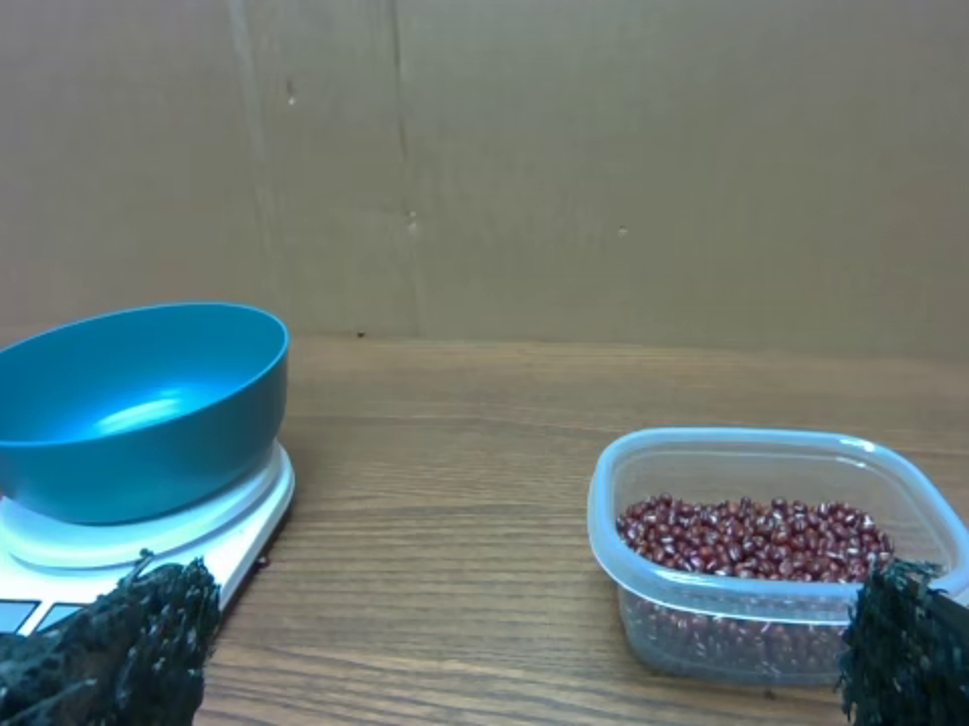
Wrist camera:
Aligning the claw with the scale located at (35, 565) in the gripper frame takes 9.8 inches to the left and 6.1 inches down.
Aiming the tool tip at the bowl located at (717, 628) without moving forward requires 2.8 inches to the right and 5.3 inches down.
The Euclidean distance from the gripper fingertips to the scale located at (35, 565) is 13.4 inches.
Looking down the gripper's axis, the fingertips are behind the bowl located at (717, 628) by 4.8 inches.
